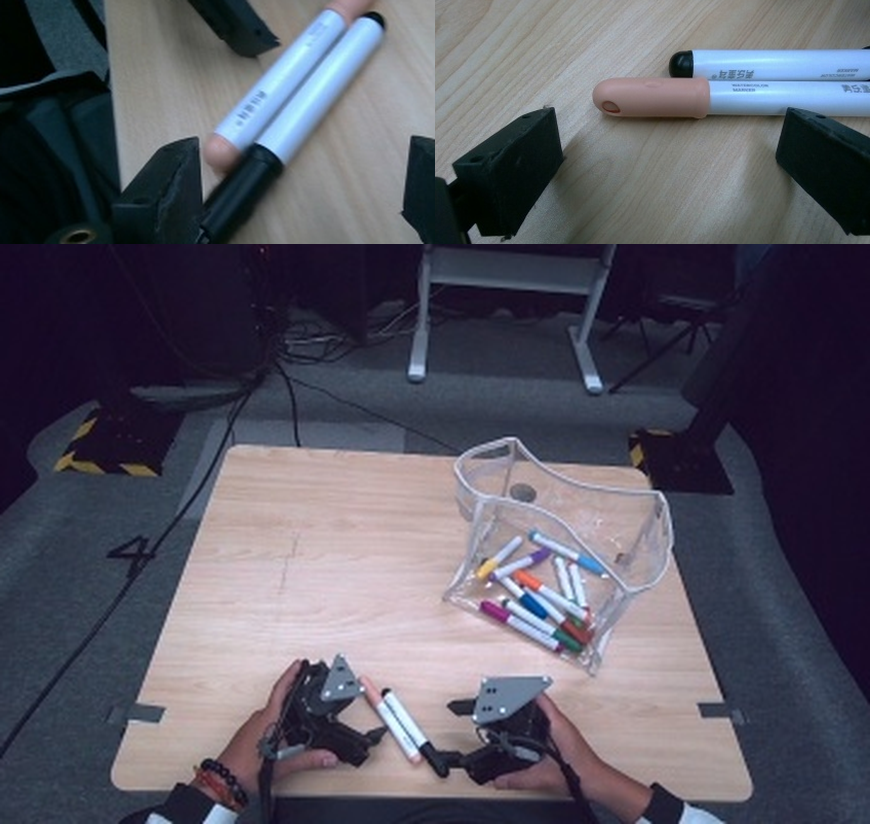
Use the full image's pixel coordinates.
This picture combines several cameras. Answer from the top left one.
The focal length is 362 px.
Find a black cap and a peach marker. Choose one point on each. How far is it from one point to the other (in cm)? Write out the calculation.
Black cap: pixel (238, 193), depth ≈ 12.4 cm
Peach marker: pixel (287, 79), depth ≈ 14.9 cm
Gap across the image ≈ 4.7 cm
Depth gap = 14.9 - 12.4 = 2.5 cm
Distance = √(gap across the image² + depth gap²) = √(4.7² + 2.5²) = 5.3 cm
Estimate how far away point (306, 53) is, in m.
0.15
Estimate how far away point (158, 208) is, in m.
0.07
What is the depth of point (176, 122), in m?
0.16
